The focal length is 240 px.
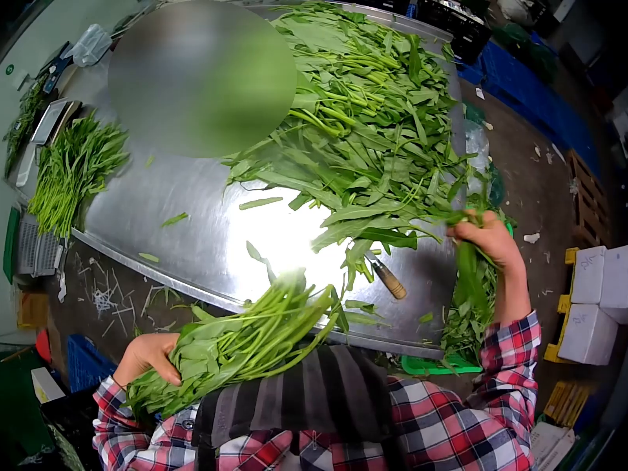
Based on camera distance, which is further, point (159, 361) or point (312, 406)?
point (159, 361)

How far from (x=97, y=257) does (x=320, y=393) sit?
6.123 feet

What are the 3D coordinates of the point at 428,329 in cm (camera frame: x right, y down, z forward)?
(25.3, 20.4, 46.0)

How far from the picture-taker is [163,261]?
1.587ft

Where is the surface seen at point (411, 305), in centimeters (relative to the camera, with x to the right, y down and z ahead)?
(20.7, 14.7, 46.9)

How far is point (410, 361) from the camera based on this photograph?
64.7cm

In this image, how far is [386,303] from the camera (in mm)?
469

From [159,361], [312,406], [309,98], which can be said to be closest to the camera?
[312,406]

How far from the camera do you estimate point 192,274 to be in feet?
1.574

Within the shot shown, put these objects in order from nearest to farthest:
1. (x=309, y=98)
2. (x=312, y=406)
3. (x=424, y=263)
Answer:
(x=312, y=406) < (x=309, y=98) < (x=424, y=263)

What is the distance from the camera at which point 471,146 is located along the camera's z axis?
0.843 m

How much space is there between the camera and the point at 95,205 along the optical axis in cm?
50.4

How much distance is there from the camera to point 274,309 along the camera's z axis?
0.829ft

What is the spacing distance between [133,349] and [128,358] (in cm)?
2.0

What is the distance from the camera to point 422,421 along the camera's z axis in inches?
6.32

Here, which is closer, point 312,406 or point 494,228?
point 312,406

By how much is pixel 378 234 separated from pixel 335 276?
120 mm

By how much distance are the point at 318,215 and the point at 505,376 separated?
17.84 inches

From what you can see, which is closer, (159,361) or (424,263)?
(159,361)

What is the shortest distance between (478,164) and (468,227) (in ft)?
2.621

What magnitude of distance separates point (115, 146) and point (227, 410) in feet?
2.437

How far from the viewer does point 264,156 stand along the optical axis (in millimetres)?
515

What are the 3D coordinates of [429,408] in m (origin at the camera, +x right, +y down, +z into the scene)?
(0.116, 0.170, 0.174)
